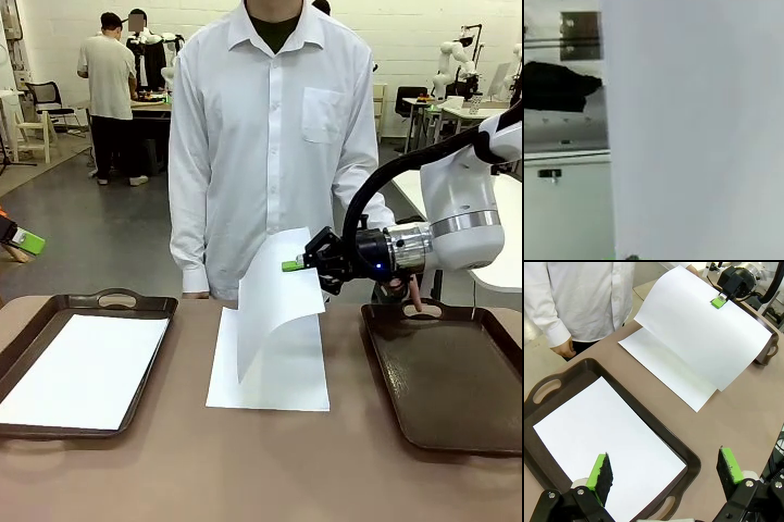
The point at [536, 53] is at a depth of 394cm.
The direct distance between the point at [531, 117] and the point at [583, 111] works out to 48cm.
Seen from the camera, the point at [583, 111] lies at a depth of 437cm.
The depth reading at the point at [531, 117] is 426cm.
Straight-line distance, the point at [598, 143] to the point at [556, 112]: 49cm.
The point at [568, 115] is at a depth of 435cm.
